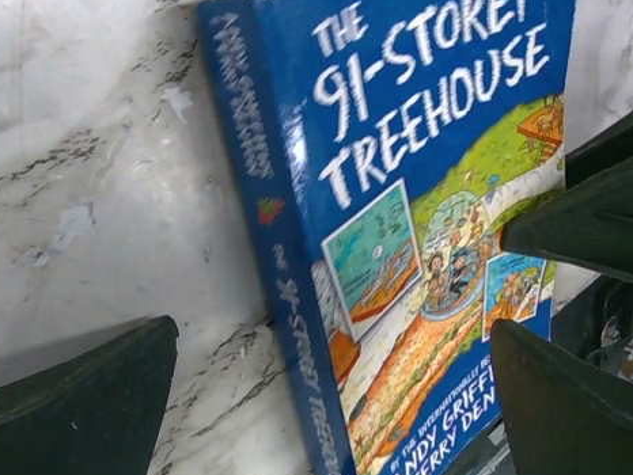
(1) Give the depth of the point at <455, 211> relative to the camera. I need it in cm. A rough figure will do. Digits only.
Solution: 18
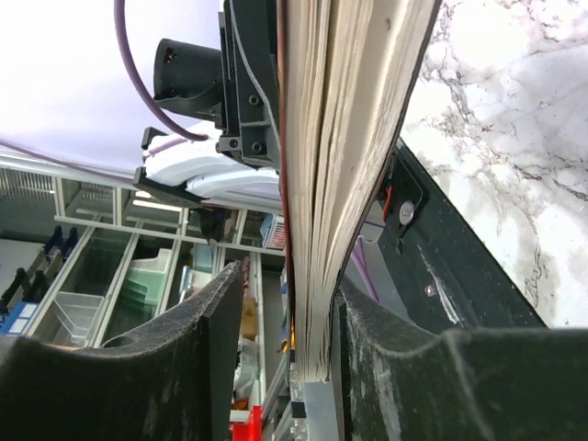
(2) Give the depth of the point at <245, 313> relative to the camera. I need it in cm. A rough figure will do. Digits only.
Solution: 237
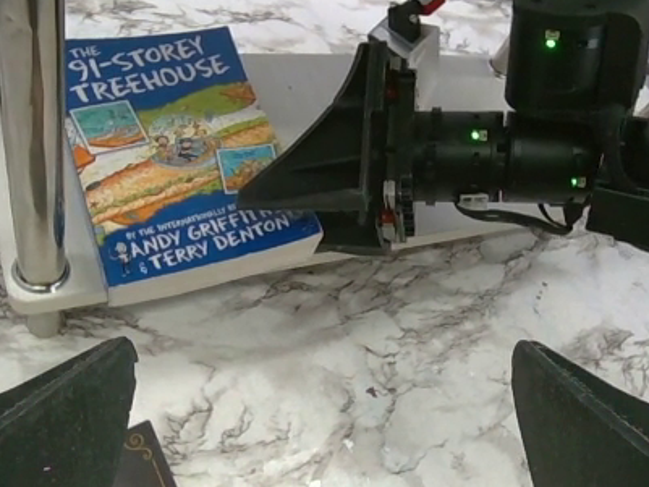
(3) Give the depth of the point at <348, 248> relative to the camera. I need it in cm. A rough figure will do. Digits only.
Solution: 42
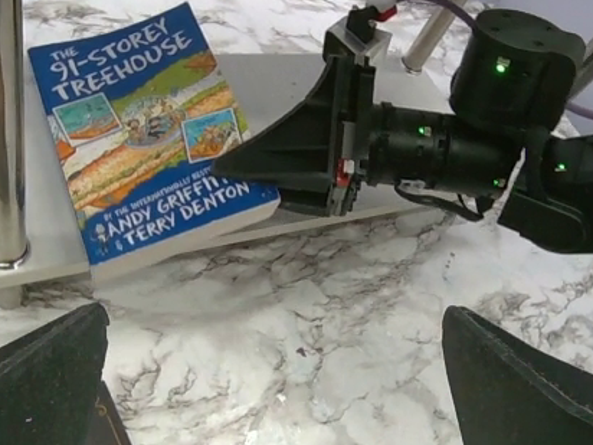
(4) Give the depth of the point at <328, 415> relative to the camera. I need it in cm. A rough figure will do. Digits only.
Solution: 45
